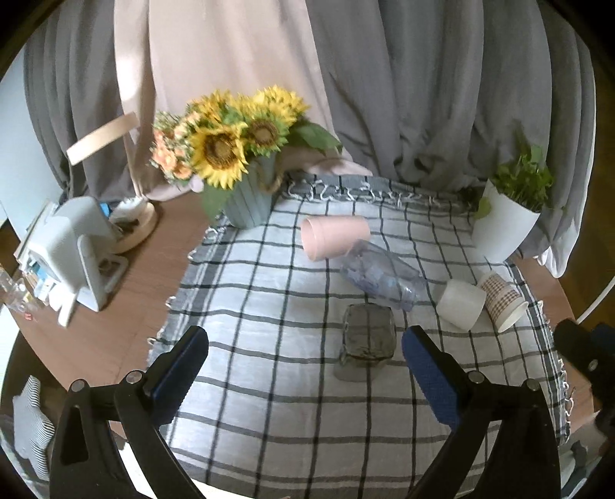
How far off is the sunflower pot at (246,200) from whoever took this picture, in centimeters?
Its depth is about 41.6 cm.

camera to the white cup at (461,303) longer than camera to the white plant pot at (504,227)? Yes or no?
no

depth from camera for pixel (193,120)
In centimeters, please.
Looks like 26.7 cm.

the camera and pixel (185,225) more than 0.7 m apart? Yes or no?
no

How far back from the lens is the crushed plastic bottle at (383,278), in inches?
It's roughly 12.2 in from the lens.

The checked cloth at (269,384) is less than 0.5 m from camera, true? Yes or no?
yes

